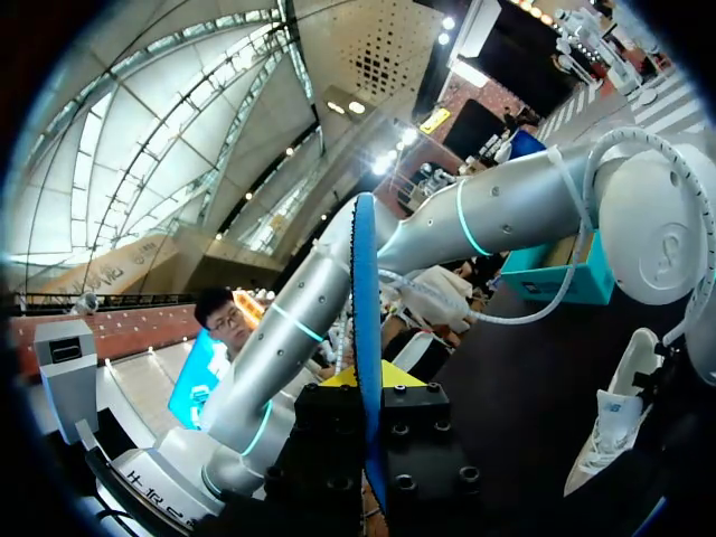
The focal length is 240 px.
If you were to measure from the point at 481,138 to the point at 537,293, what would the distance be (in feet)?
20.988

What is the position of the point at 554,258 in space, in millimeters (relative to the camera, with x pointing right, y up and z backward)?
(614, 56, -629)

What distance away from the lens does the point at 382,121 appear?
5604mm

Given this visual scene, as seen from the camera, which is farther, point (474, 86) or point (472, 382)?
point (474, 86)

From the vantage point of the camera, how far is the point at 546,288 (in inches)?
20.31

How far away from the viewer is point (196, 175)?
3.677 metres

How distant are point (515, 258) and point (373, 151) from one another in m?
6.484

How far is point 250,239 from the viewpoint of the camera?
5946mm

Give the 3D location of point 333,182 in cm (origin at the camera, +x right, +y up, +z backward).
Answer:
(-118.5, 274.5, -656.7)

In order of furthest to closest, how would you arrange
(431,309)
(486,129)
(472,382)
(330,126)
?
1. (330,126)
2. (486,129)
3. (431,309)
4. (472,382)

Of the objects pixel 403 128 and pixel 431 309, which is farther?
pixel 403 128

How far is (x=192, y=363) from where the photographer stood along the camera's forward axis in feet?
3.685

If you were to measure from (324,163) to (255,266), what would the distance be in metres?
3.698

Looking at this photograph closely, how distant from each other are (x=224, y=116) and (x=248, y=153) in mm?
1187

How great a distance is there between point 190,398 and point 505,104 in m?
8.142

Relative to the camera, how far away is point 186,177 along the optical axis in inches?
137.46

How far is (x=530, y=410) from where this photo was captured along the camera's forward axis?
1.235 feet

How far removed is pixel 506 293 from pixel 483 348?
249 mm

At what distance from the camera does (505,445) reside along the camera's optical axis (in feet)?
1.181

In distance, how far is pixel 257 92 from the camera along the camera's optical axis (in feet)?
11.630

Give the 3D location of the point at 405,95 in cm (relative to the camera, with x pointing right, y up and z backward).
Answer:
(86.5, 490.6, -503.0)

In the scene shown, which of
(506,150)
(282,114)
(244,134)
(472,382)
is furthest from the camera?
(282,114)

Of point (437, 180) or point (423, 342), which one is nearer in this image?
point (423, 342)
